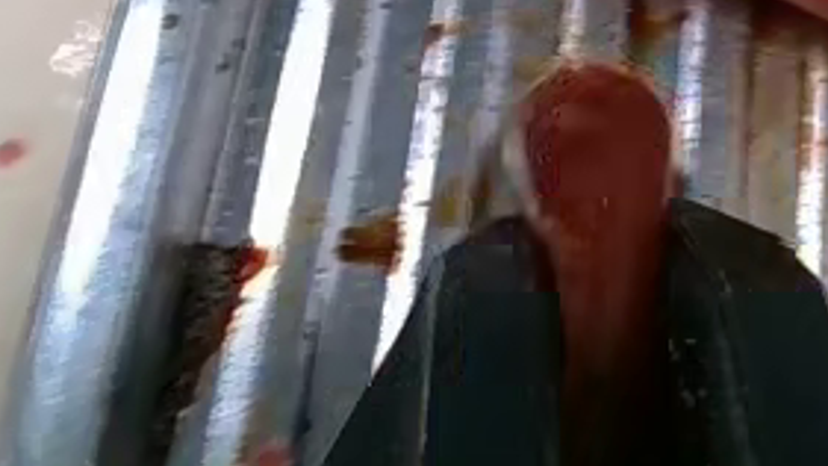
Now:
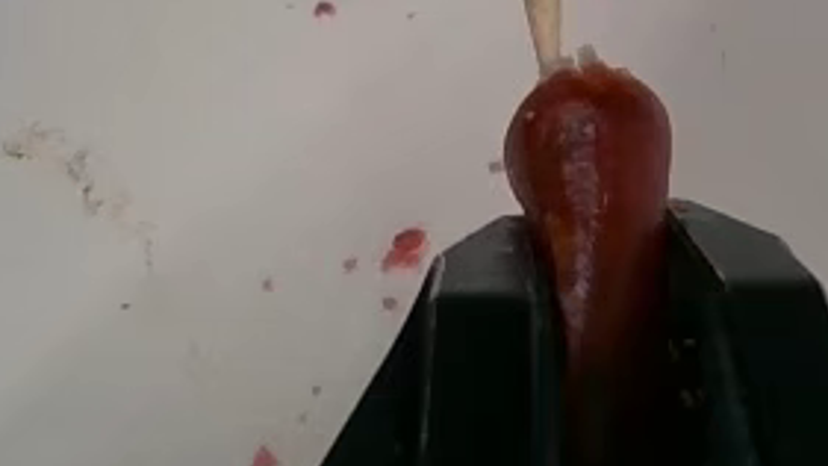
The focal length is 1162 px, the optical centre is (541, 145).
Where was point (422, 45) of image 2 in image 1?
out of view
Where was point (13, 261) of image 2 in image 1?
out of view
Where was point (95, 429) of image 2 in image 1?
out of view
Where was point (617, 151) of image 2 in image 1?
moved
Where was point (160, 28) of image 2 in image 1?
out of view
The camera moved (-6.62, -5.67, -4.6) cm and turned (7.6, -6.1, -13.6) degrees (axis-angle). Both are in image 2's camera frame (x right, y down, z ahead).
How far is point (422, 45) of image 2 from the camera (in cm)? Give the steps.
Match in image 1: out of view, so can't triangulate
Estimated depth ≈ 21.2 cm
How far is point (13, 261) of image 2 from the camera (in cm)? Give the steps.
Match in image 1: out of view, so can't triangulate
Estimated depth ≈ 19.5 cm
